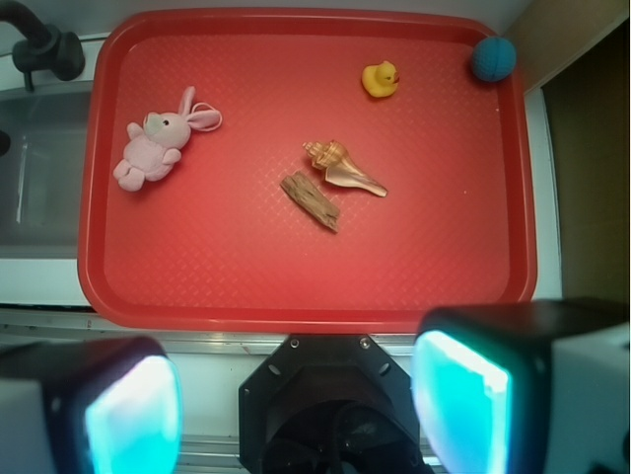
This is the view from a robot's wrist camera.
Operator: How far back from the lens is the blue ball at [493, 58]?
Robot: around 28.4 cm
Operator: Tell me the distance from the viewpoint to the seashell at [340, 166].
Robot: around 27.1 cm
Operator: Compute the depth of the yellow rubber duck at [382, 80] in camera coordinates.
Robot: around 28.7 cm
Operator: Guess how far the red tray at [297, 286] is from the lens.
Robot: around 28.6 cm
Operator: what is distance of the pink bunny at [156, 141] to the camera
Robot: around 26.6 cm
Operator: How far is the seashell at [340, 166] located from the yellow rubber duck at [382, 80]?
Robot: around 9.3 cm
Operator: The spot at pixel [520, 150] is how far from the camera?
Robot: around 28.9 cm
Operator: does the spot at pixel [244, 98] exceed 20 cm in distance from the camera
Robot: yes
